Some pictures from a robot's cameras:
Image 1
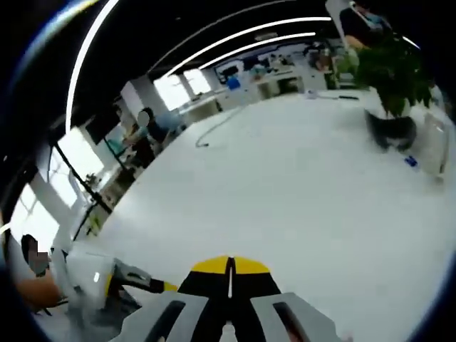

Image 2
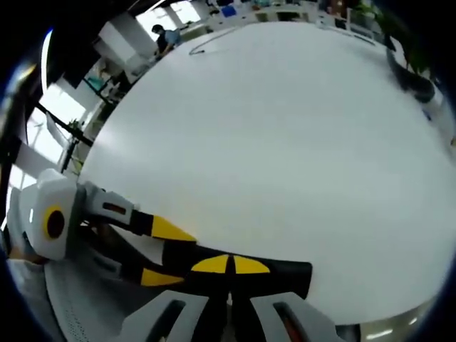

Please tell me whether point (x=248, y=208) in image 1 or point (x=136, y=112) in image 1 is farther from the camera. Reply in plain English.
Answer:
point (x=136, y=112) in image 1
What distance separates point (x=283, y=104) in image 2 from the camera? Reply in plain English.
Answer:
Around 0.183 meters.
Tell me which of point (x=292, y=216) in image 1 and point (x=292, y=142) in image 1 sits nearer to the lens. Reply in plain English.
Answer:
I'd say point (x=292, y=216) in image 1.
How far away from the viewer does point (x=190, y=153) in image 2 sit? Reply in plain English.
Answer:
It's about 0.203 meters away.
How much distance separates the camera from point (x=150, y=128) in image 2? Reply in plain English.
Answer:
Point (x=150, y=128) in image 2 sits about 0.276 meters away.
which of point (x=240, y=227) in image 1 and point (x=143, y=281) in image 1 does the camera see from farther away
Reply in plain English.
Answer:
Point (x=240, y=227) in image 1, it's more distant.
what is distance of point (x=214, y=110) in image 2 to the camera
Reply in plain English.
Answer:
0.224 meters.
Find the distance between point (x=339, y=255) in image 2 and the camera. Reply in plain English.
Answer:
Around 0.101 meters.
